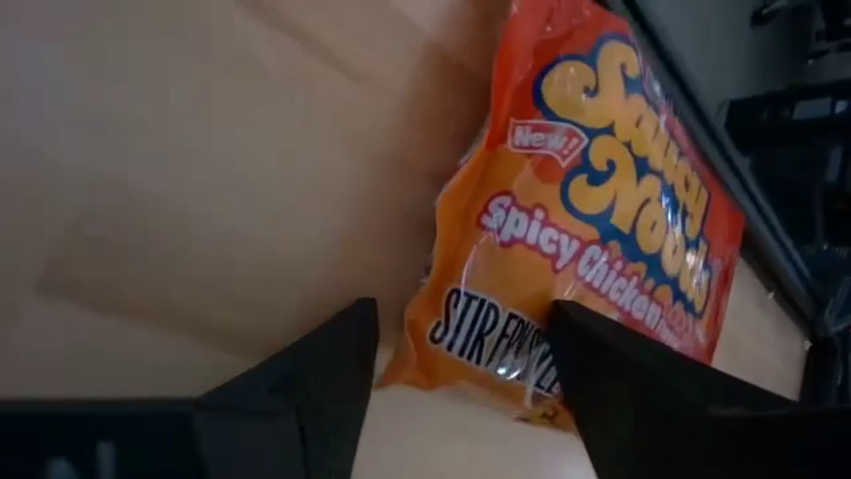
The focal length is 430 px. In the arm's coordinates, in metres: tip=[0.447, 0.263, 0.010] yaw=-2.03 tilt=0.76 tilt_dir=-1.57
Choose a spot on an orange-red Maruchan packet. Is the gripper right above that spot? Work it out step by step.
Orange-red Maruchan packet: pixel (589, 217)
Spot straight below the gripper: (468, 318)
Gap right in the picture ≈ 0.023 m
Gap up in the picture ≈ 0.026 m
Picture right, in the arm's axes = (cos(yaw), sin(yaw)) = (cos(-2.03), sin(-2.03)) = (-0.443, -0.896)
Picture up, in the arm's axes = (-sin(yaw), cos(yaw)) = (0.896, -0.443)
Move = gap right × picture right + gap up × picture up = 0.023 × (-0.443, -0.896) + 0.026 × (0.896, -0.443) = (0.013, -0.032) m
Goal = tip + move = (0.447, 0.263) + (0.013, -0.032) = (0.460, 0.231) m
Distance to move = √(0.013² + (-0.032)²) = 0.035 m
Lined up (within 0.02 m)? 0.035 ≥ 0.02, so no
